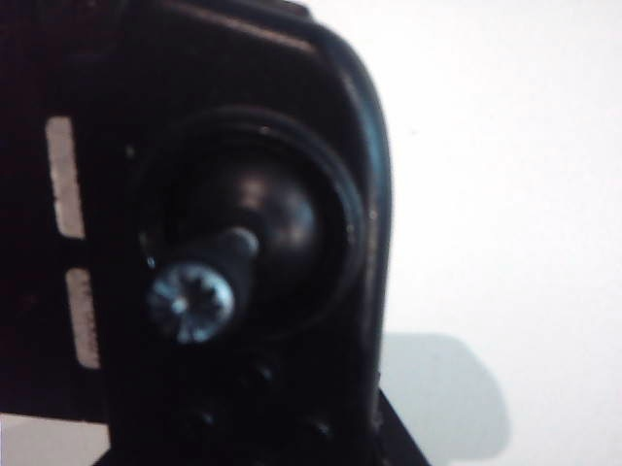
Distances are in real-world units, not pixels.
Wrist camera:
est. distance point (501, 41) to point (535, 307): 5.8 cm
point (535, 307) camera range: 10.1 cm
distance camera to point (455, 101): 8.9 cm
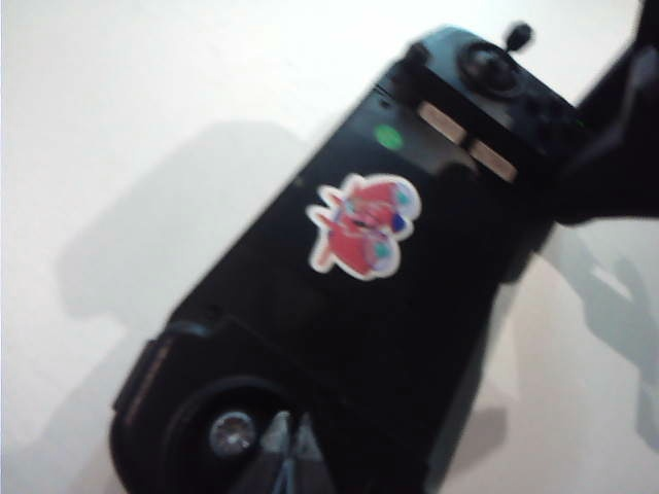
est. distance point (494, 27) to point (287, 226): 21.4 cm
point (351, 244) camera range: 14.1 cm
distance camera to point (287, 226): 13.7 cm
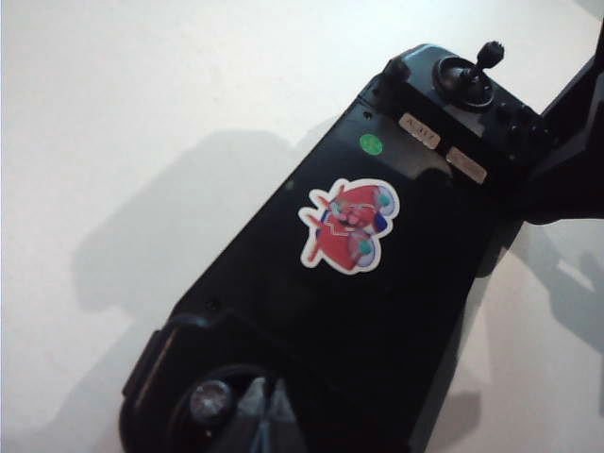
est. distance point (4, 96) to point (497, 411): 22.0 cm
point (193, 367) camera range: 10.3 cm
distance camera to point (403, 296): 14.0 cm
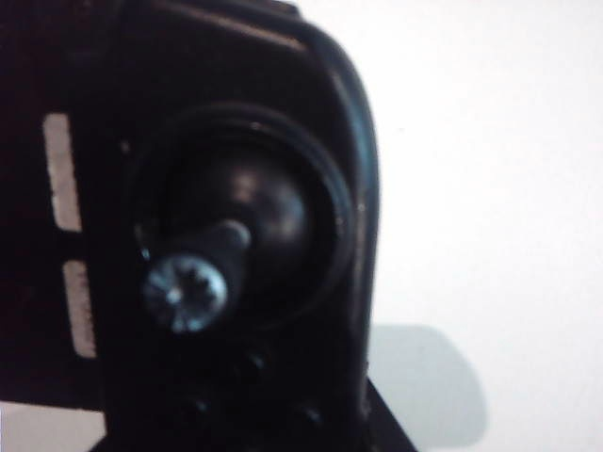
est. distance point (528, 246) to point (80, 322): 9.3 cm
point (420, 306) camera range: 10.4 cm
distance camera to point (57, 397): 7.9 cm
